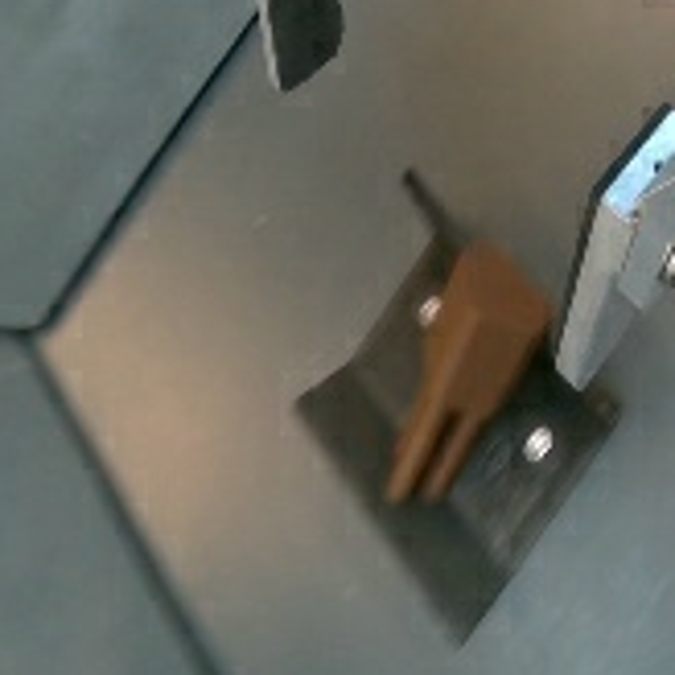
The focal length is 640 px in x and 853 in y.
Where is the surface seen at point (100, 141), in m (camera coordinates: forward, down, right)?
(0.414, -0.092, -0.147)

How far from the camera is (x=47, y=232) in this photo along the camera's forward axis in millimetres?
424

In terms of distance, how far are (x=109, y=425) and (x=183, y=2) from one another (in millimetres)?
202

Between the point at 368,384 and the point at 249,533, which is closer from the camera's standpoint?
the point at 368,384

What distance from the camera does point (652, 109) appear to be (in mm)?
318

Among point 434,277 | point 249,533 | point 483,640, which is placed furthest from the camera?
point 249,533

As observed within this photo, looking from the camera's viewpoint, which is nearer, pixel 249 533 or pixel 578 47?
pixel 578 47

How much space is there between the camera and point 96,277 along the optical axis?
0.434m

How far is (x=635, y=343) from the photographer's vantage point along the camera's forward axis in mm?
308

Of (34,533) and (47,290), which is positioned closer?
(34,533)

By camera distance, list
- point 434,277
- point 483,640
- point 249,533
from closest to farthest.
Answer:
point 483,640 < point 434,277 < point 249,533

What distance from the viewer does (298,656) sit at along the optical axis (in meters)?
0.353

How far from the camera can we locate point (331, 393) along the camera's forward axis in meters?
0.340

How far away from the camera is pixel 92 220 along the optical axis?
427 millimetres

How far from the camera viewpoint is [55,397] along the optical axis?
434mm

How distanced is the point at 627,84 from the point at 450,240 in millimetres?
127

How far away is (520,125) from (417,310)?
9.6 centimetres

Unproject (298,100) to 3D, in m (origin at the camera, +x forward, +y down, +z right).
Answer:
(0.395, -0.110, -0.023)

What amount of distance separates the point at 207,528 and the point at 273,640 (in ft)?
0.202

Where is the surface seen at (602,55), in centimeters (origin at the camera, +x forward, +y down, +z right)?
(33.1, -11.5, 14.4)

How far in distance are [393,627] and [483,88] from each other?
22.6 centimetres

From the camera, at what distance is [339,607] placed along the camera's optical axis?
34.8 cm
